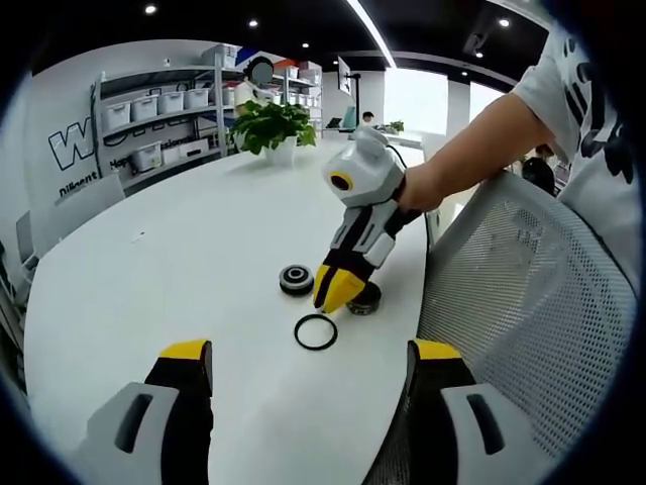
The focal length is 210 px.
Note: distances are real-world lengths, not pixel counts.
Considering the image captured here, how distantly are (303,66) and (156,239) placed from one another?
4.832 meters

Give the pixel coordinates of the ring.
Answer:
(315,330)

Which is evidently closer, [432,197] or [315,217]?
[432,197]

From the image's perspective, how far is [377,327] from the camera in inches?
8.57

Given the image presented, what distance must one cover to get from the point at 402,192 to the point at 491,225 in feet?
0.461

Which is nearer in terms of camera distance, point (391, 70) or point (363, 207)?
point (363, 207)

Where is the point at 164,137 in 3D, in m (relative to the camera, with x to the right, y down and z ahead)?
(-1.942, -1.345, 1.874)

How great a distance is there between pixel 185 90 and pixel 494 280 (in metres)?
3.271

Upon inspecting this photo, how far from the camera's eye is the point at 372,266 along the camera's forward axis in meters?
0.209

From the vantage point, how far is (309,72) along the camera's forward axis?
3280 millimetres

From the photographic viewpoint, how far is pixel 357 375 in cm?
17.2

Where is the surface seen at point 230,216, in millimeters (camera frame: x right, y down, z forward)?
(-201, -66, 448)

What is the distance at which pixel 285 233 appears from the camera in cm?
38.2

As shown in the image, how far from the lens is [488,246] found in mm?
212

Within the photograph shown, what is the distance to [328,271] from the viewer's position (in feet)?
0.773

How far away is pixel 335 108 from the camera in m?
4.818

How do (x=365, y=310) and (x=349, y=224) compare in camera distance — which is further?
(x=349, y=224)

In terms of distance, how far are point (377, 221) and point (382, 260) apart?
39 millimetres
